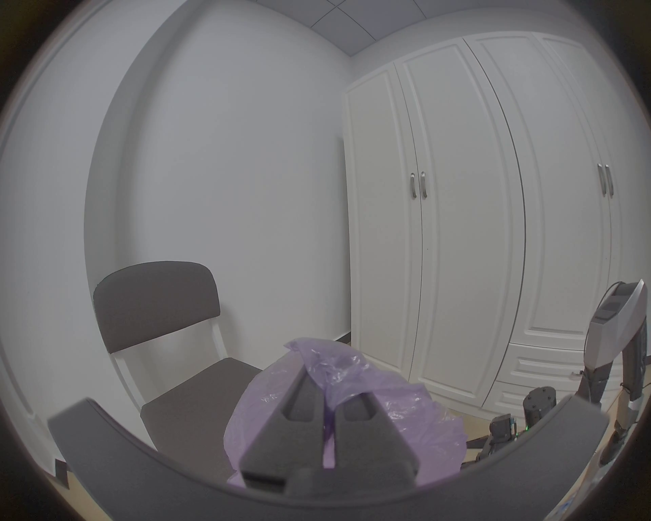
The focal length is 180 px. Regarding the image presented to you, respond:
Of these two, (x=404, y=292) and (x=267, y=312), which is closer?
(x=404, y=292)

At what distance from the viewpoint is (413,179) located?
657 millimetres

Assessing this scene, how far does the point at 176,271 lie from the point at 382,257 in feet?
2.727

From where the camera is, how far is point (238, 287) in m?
0.767

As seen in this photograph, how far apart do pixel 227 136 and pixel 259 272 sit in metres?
0.694

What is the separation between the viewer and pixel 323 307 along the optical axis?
1.153 meters

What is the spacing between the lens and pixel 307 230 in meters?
1.029

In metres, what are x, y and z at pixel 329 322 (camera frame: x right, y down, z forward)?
(0.032, 0.425, 1.199)

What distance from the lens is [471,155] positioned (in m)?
0.472

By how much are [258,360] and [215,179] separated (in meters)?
0.917

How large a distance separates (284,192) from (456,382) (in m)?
1.284

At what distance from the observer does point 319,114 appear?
1.033 metres

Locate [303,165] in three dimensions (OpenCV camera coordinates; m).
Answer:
(-0.132, -0.584, 0.980)

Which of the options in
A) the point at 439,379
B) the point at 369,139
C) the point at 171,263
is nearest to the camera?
the point at 171,263

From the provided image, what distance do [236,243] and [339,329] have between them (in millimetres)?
944

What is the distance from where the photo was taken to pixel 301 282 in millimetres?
1020

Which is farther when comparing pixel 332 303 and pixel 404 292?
pixel 332 303

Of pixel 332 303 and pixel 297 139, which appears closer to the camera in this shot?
pixel 297 139

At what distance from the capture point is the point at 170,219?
0.547 meters

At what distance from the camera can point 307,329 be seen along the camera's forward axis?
3.486 ft

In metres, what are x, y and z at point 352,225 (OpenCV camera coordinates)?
(0.149, -0.197, 0.942)

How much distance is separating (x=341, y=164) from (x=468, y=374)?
148.4 centimetres

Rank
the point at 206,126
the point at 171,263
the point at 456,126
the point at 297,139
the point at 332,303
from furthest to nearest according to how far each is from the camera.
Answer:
the point at 332,303, the point at 297,139, the point at 206,126, the point at 456,126, the point at 171,263
